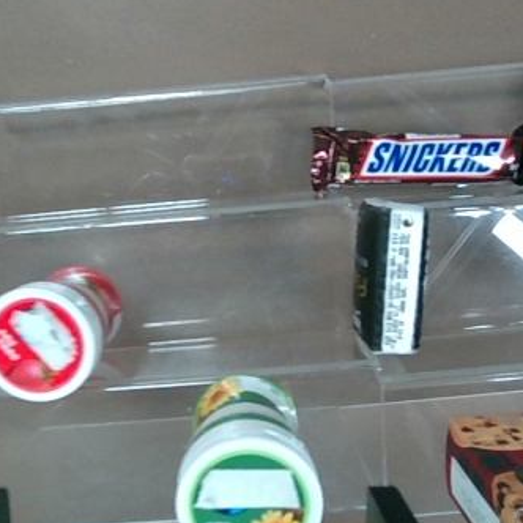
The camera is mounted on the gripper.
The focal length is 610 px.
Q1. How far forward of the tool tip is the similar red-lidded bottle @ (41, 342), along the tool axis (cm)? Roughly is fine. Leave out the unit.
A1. 13

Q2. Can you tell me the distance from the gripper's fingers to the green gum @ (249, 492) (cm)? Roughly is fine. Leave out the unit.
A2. 7

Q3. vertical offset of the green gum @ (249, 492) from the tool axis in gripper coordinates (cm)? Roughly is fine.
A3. down 3

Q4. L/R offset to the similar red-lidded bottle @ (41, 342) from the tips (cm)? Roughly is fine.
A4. left 8

